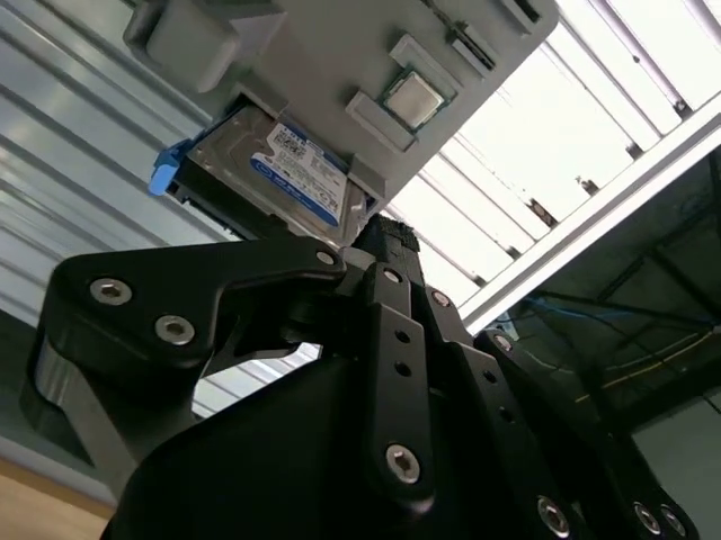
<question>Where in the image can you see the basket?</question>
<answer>I can't tell, because I don't see any basket.</answer>
